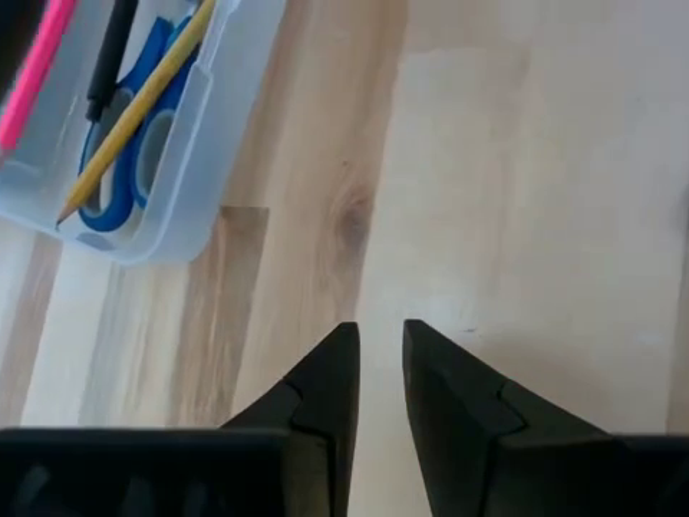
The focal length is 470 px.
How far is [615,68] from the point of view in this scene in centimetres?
13.2

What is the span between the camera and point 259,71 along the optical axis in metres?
0.184

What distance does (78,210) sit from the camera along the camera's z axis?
0.202 metres

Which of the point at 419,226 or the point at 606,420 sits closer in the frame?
the point at 606,420

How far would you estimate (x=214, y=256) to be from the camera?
18.8cm

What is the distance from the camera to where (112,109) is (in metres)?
0.210

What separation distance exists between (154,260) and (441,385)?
4.88 inches

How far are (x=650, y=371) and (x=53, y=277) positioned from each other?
257 mm

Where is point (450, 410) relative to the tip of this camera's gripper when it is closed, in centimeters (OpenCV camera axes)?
(0.7, 0.3, -3.7)

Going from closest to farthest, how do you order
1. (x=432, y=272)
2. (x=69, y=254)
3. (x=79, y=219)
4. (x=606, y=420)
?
(x=606, y=420)
(x=432, y=272)
(x=79, y=219)
(x=69, y=254)

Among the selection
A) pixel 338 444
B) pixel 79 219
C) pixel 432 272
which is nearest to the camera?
pixel 338 444

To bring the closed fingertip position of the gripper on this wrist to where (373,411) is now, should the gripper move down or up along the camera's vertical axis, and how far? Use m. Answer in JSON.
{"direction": "down", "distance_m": 0.028}

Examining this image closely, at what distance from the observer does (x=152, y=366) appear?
0.630 feet

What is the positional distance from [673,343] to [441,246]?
6.5cm

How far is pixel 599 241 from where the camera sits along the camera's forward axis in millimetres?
126

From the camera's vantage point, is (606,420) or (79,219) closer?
(606,420)

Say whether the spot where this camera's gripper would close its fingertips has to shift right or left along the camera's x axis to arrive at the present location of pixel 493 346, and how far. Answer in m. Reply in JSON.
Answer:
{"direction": "right", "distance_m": 0.033}

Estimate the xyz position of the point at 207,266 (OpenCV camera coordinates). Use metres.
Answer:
(-0.056, 0.003, 0.188)

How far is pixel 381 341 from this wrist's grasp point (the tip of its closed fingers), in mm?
40

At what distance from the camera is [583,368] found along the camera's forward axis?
0.121m

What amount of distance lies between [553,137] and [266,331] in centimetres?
11.4

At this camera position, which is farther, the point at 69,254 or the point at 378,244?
the point at 69,254

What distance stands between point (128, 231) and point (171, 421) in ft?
0.268

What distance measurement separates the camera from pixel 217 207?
18.5cm

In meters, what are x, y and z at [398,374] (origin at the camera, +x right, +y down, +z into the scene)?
(0.017, 0.036, 0.144)

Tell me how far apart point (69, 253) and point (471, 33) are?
0.211m

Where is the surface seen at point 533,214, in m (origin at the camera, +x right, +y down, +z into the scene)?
(0.055, -0.013, 0.135)
